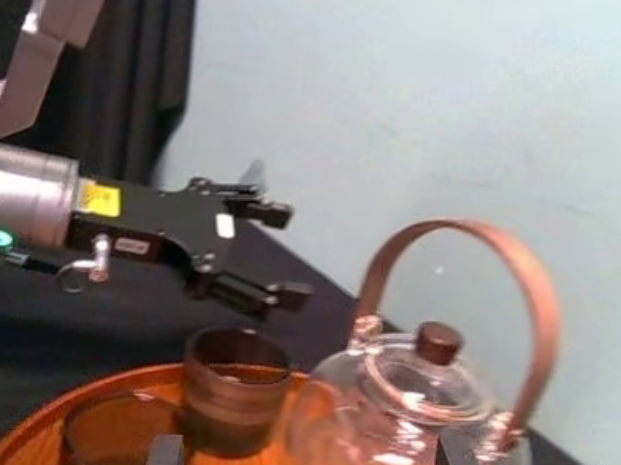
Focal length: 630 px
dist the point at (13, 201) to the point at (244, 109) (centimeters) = 60.1
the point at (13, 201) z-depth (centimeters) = 34.4
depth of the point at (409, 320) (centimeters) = 66.4
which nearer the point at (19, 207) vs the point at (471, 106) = point at (19, 207)
